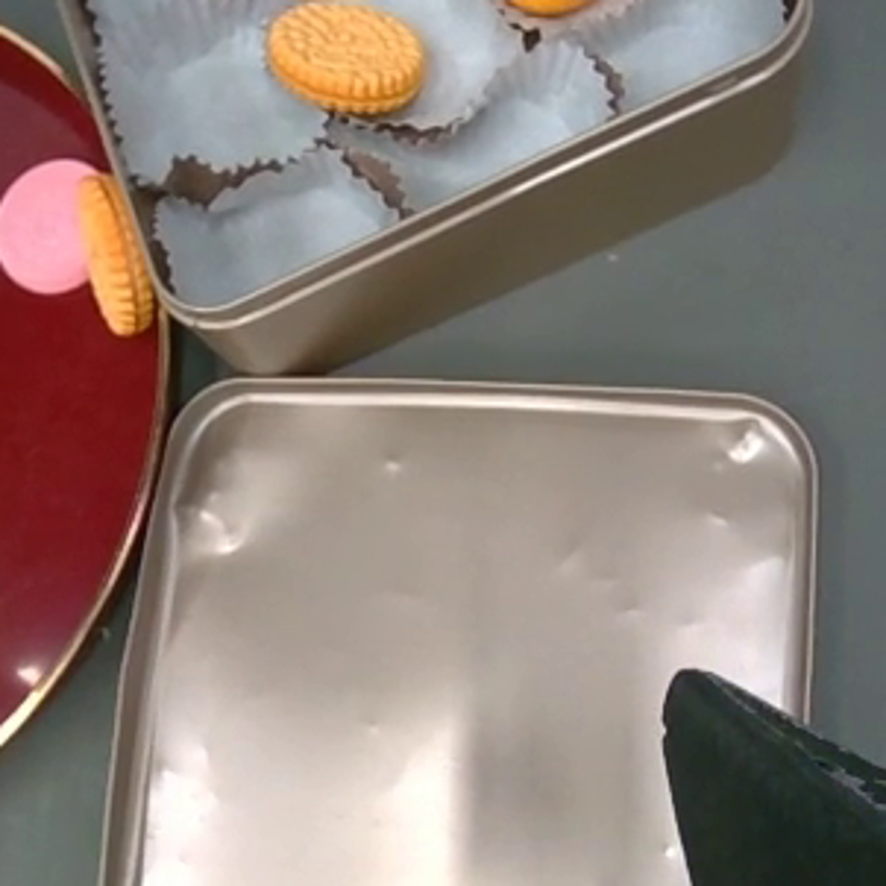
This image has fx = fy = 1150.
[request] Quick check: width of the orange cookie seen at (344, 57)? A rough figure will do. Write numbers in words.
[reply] Five centimetres.
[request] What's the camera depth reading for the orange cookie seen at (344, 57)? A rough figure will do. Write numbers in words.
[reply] Thirty-four centimetres.
